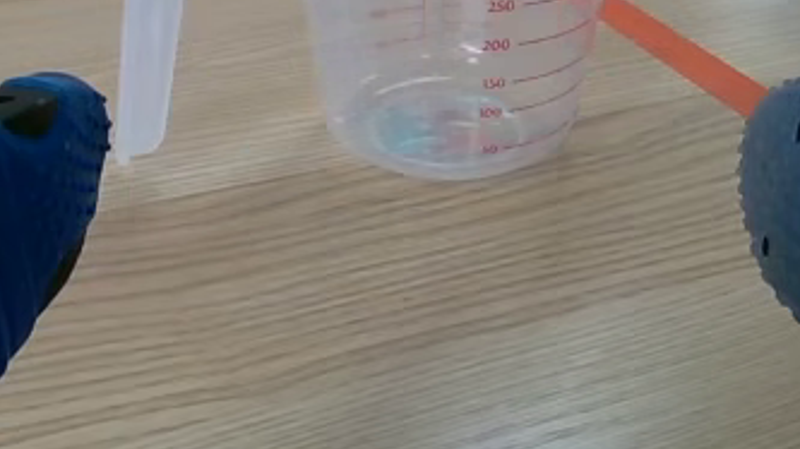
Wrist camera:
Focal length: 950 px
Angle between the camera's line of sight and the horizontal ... 36°
